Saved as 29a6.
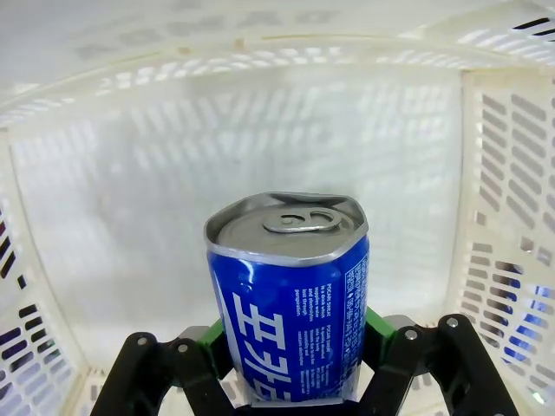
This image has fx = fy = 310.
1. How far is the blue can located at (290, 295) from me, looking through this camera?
91 millimetres
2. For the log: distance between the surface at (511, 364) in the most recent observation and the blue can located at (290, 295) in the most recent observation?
211 millimetres
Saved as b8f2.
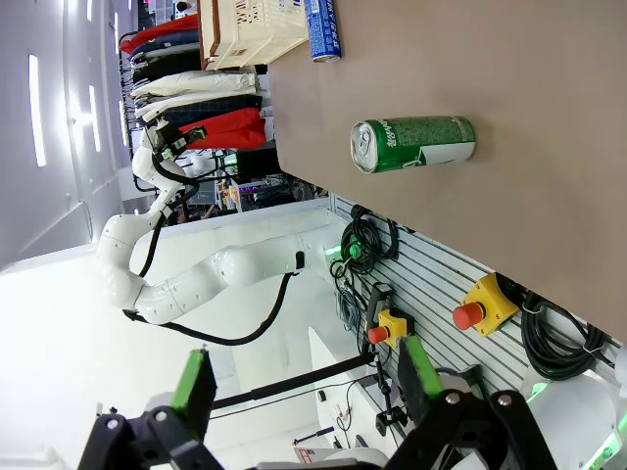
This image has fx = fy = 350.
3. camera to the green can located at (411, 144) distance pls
322 millimetres
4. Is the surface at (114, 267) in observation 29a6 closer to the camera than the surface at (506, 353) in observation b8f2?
Yes
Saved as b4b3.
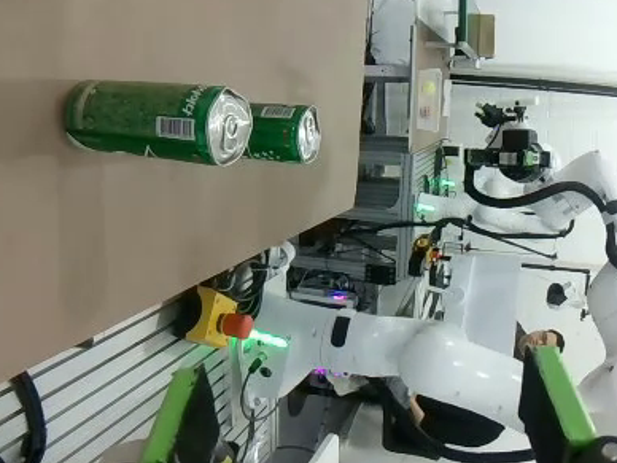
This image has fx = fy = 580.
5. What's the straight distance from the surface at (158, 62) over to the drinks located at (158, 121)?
164 millimetres
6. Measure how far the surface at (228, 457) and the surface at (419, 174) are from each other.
1962 millimetres
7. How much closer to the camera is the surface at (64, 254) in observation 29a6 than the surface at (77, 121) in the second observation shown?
3594 millimetres
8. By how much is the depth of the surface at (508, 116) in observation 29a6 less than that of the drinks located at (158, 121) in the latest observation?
192 millimetres
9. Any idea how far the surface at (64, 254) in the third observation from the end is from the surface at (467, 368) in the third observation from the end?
265 millimetres
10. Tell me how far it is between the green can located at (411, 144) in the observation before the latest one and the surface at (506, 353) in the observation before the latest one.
419 millimetres
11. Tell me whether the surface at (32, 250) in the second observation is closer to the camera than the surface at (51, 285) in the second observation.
No
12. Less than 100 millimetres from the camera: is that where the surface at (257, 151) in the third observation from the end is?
No
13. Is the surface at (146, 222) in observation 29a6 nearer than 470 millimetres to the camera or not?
Yes
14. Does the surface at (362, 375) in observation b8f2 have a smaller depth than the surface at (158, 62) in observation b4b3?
No
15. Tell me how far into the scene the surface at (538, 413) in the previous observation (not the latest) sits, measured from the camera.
355 millimetres
